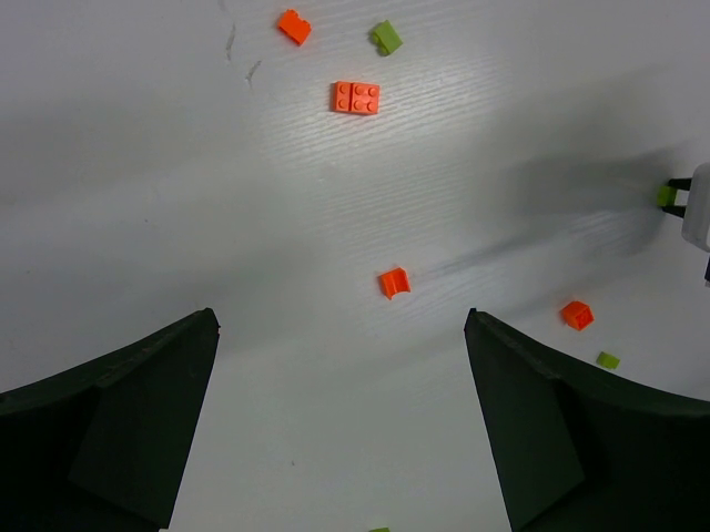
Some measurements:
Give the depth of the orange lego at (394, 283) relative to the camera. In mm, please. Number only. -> 291
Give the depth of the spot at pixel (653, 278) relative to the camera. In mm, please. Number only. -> 367
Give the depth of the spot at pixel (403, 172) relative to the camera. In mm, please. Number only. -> 277
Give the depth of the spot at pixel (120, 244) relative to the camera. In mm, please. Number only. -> 240
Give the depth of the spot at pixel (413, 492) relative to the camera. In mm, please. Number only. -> 352
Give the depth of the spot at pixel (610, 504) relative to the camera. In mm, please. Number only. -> 69
